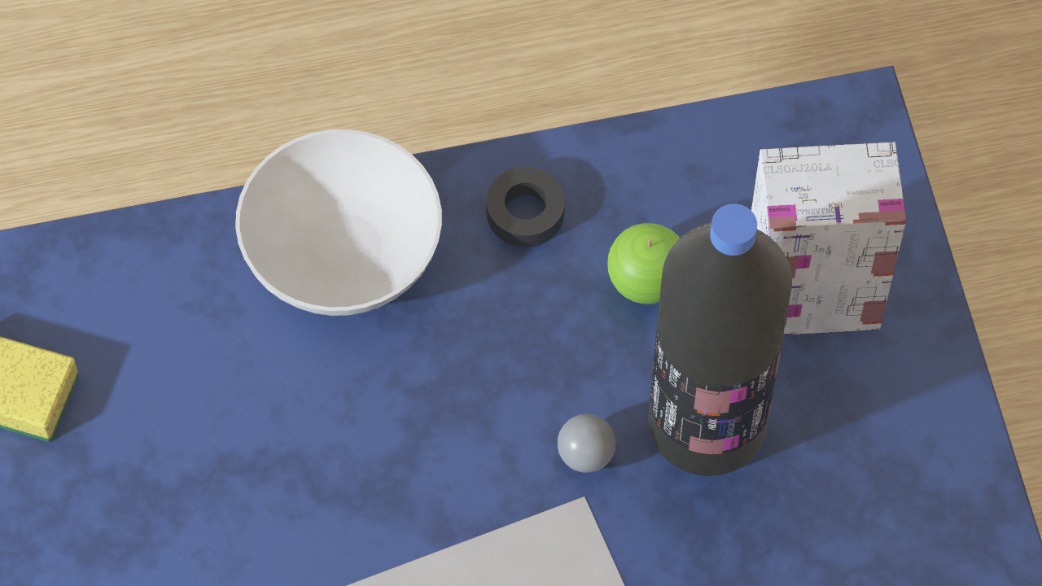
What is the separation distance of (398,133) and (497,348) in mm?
886

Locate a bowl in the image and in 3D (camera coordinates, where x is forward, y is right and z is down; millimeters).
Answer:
[339, 221], at (2375, -139, -54)

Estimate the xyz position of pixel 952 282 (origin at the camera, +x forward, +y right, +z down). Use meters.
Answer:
(2.357, 0.327, -0.008)

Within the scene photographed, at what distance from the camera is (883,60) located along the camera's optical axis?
3.227 meters

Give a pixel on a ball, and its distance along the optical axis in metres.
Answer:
(586,443), 2.251 metres

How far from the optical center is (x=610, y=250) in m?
2.327

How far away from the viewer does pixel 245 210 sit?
2.335 meters

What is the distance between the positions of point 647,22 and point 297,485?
109.7 cm

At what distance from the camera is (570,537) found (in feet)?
7.420

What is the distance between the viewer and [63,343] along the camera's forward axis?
7.651ft

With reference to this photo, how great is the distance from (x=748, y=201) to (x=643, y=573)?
0.319m

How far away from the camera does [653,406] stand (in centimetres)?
225.4

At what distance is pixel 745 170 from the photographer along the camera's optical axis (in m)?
2.401

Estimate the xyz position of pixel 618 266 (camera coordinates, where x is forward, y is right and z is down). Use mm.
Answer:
(2313, 72, -20)

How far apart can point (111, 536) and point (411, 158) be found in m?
0.363

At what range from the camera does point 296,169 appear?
2367 millimetres

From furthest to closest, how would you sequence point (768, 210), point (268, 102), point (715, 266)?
point (268, 102), point (768, 210), point (715, 266)

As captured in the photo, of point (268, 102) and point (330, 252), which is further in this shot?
point (268, 102)

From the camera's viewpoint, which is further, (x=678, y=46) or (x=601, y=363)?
(x=678, y=46)
